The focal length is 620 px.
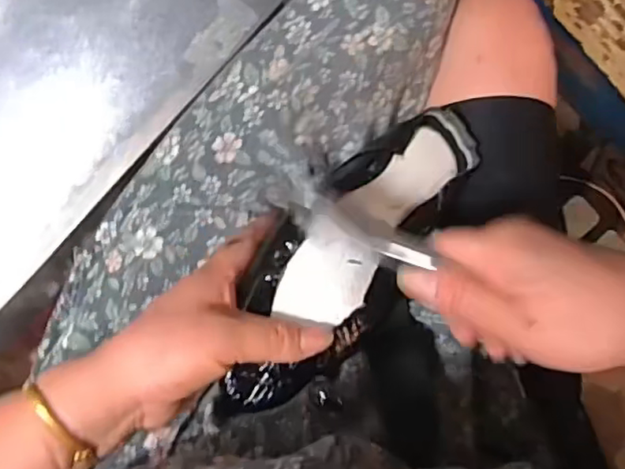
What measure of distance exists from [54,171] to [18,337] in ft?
0.52

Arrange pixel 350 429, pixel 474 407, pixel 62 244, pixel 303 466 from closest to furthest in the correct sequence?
1. pixel 303 466
2. pixel 350 429
3. pixel 474 407
4. pixel 62 244

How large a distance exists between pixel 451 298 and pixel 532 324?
0.134ft

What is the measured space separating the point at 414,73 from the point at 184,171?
193 millimetres

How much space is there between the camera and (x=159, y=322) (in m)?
0.32

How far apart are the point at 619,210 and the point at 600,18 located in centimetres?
48.2

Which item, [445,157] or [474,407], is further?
[445,157]

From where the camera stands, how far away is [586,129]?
4.204 ft

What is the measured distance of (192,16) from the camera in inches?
18.39

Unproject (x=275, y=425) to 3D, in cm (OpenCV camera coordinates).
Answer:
(-1.9, 10.1, 32.7)

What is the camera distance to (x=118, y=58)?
464 millimetres

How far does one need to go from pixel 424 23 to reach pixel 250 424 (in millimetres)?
310

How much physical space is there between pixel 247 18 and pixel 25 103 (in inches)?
6.98

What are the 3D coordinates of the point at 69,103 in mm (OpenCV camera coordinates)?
(-183, -99, 465)

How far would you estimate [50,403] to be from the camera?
300 millimetres

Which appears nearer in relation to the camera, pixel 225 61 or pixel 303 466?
pixel 303 466

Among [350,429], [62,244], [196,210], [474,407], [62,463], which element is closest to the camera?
[62,463]

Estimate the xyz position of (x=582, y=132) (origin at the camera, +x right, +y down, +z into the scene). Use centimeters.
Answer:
(56.6, -21.4, 129.4)

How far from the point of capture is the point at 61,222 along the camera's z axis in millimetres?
467

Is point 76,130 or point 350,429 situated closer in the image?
point 350,429

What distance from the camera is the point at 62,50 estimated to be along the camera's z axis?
18.09 inches

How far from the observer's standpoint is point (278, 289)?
0.36 meters

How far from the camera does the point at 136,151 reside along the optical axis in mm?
467
